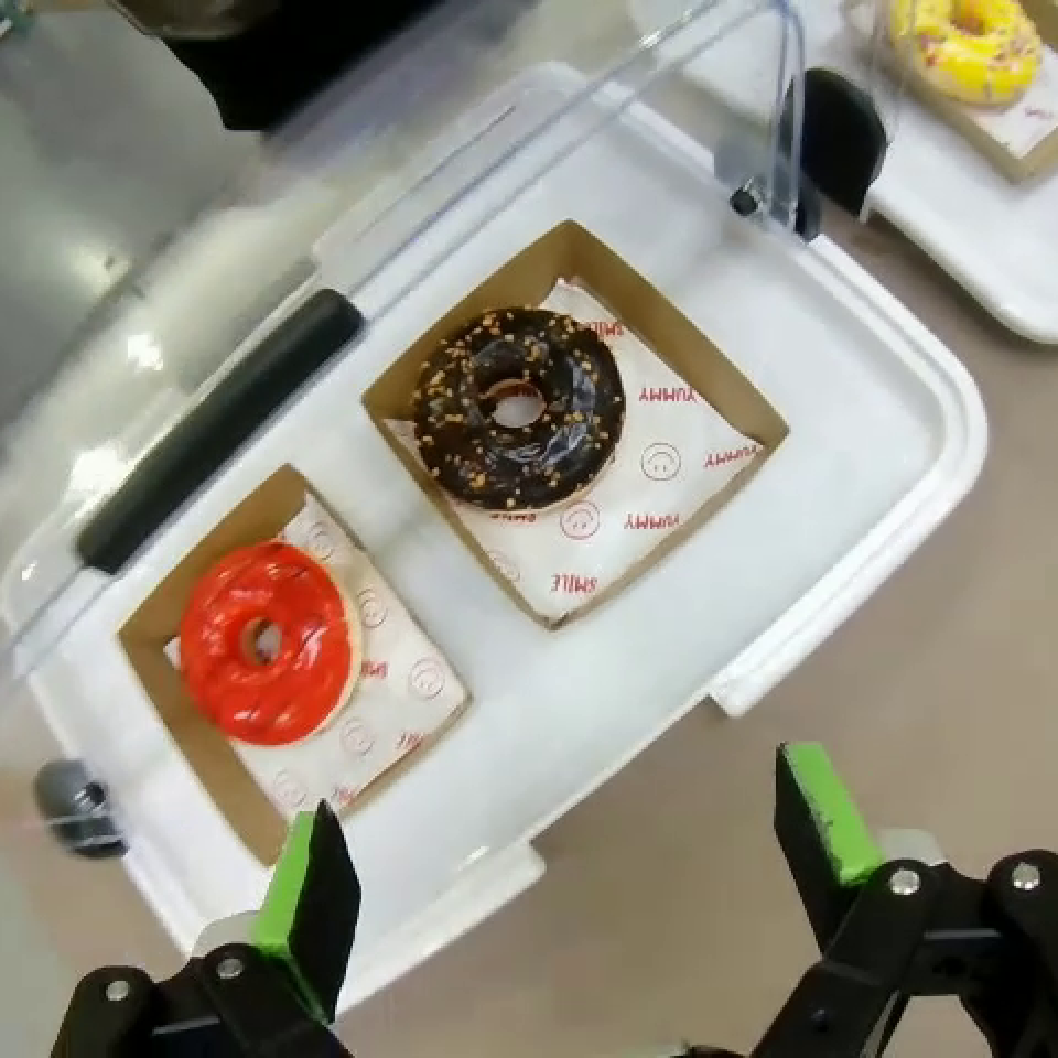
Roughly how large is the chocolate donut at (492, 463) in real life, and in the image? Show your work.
True span ≈ 8.9 cm
Endpoints: (413, 409), (622, 409)
Span in the image = 622 - 413 = 209 px
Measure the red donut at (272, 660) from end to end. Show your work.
True span ≈ 8.5 cm
Endpoints: (202, 579), (333, 710)
Span in the image = sqrt((333 - 202)^2 + (710 - 579)^2) = 185 px
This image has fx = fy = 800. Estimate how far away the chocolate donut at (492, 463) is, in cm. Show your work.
Depth = focal length * true span / span in the image = 800 * 8.9 / 209 = 34.1 cm
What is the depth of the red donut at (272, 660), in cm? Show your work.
Depth = focal length * true span / span in the image = 800 * 8.5 / 185 = 36.8 cm
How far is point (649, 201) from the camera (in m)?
0.353
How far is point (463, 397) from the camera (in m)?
0.332
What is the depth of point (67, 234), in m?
1.684
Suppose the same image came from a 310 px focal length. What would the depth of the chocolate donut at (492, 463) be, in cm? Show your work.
Depth = focal length * true span / span in the image = 310 * 8.9 / 209 = 13.2 cm
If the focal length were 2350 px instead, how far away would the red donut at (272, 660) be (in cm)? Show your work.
Depth = focal length * true span / span in the image = 2350 * 8.5 / 185 = 108.0 cm
